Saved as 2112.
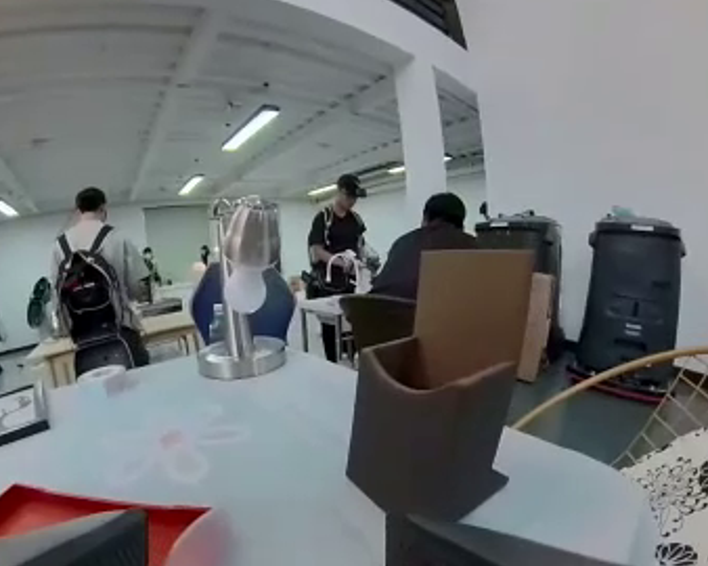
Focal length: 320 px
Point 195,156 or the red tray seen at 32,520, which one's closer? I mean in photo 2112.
the red tray seen at 32,520

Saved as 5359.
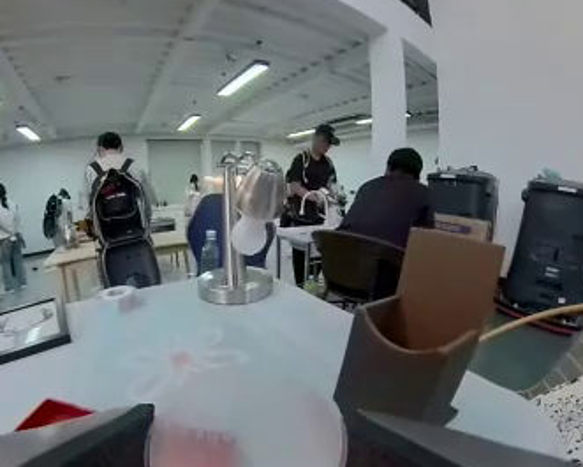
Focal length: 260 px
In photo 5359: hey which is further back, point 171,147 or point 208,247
point 171,147

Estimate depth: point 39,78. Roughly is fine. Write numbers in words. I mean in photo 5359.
two hundred thirty-two centimetres

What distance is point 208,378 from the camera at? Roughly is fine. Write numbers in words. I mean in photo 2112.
forty-one centimetres

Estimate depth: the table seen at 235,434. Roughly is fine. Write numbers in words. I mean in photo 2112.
twenty-six centimetres

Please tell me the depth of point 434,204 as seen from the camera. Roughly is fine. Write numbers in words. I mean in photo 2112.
one hundred forty-seven centimetres

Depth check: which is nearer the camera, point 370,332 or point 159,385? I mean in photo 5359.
point 370,332

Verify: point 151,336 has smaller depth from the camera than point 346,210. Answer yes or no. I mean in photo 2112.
yes

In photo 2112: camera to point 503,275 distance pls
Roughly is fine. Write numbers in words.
nineteen centimetres

